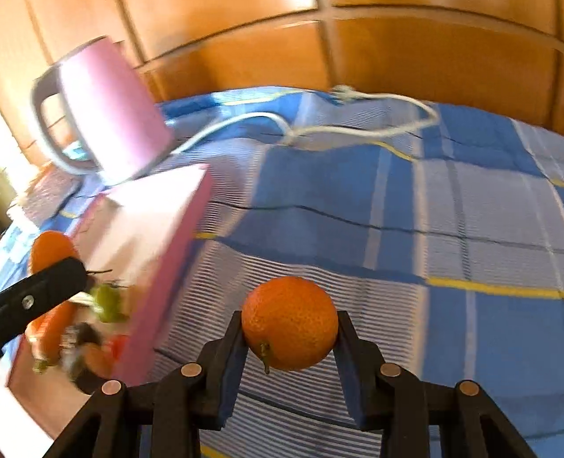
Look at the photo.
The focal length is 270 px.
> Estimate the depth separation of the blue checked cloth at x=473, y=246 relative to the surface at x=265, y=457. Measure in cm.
Approx. 6.6 cm
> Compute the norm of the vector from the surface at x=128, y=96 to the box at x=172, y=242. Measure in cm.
Approx. 26.2 cm
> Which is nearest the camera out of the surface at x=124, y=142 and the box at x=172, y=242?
The box at x=172, y=242
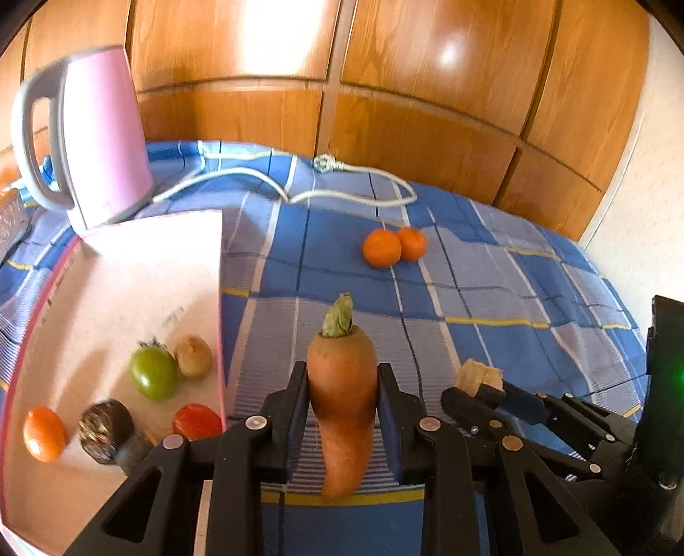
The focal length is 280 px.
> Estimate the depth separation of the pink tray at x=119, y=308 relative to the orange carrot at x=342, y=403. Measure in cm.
Approx. 8.3 cm
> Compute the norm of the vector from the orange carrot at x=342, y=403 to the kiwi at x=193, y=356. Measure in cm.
Approx. 10.0 cm
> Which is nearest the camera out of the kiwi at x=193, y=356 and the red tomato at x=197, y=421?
The red tomato
